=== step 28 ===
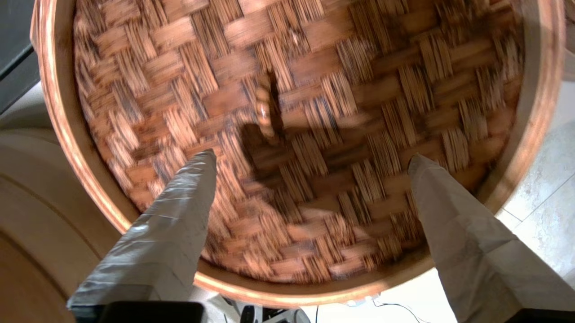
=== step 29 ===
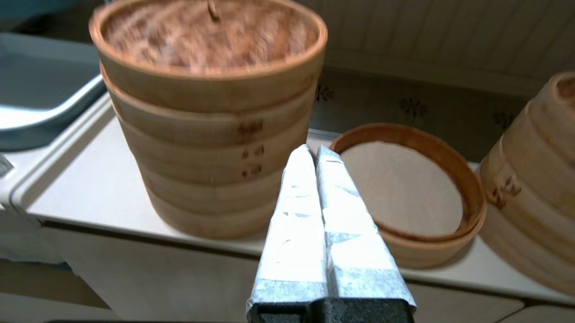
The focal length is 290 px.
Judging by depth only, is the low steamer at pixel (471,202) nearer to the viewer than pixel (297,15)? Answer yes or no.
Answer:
No.
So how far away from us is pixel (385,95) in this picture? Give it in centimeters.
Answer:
77.6 centimetres.
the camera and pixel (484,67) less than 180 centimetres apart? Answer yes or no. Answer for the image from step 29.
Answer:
Yes.
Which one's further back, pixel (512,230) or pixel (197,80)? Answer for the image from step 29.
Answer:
Pixel (512,230).
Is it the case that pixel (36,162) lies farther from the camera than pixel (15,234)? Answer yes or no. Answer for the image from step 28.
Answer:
Yes.
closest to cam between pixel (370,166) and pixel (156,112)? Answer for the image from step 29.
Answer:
Pixel (156,112).
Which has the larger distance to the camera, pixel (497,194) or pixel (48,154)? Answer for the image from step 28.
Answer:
Pixel (48,154).
